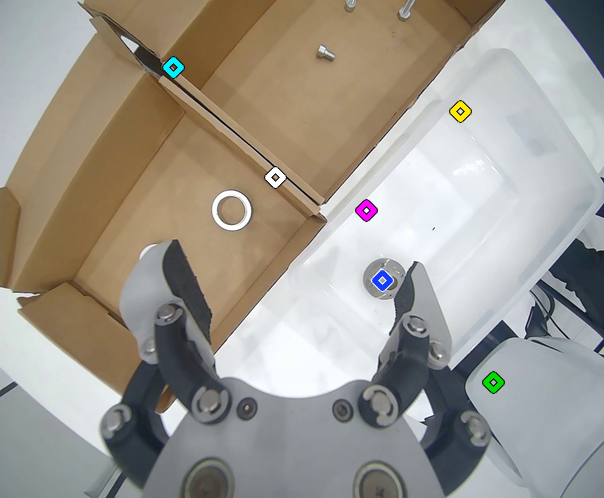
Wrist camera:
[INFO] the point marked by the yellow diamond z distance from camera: 11 in
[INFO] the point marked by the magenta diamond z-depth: 12 in
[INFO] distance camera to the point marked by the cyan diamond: 9 in
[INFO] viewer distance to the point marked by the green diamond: 14 in
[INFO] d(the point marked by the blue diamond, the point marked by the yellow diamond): 9 in
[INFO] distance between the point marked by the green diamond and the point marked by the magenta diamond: 14 in
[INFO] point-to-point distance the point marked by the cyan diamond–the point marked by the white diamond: 6 in
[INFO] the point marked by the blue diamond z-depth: 11 in
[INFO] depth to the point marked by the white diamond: 9 in
